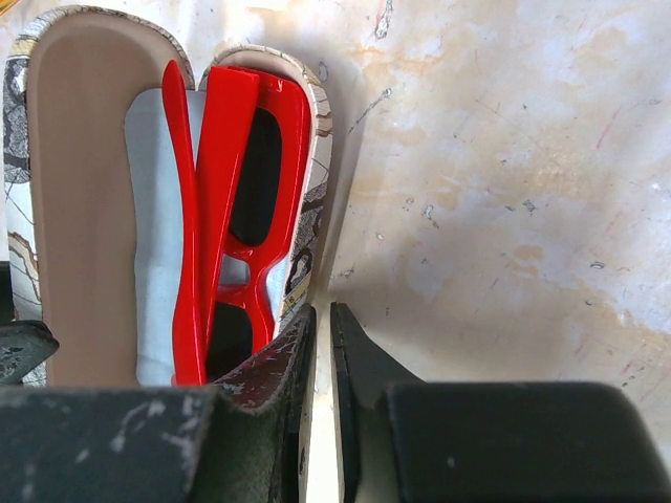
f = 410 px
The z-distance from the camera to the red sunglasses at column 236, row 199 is 5.3 inches.
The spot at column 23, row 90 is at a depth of 4.2 inches.
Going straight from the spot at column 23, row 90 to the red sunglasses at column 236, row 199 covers 2.4 inches.
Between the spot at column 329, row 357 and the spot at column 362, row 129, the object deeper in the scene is the spot at column 329, row 357.
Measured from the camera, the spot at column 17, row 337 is 4.5 inches away.
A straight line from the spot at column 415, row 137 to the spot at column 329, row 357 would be 3.5 inches long.
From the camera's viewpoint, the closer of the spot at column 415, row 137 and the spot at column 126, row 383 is the spot at column 415, row 137.
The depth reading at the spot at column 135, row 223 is 6.1 inches.
